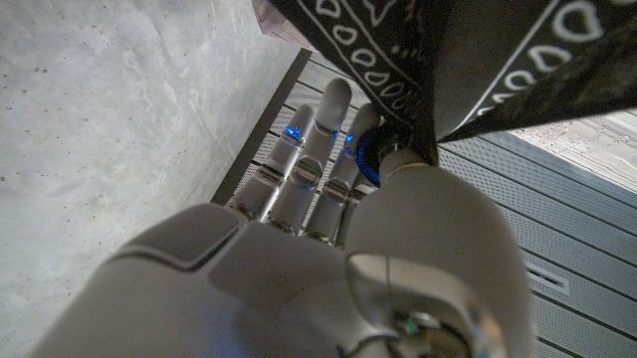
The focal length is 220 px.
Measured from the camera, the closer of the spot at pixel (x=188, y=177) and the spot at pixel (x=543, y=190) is the spot at pixel (x=188, y=177).
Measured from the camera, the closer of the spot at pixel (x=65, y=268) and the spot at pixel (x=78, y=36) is the spot at pixel (x=78, y=36).
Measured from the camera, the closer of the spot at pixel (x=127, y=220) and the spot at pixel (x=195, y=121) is the spot at pixel (x=127, y=220).
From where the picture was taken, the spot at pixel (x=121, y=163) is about 0.565 m away.
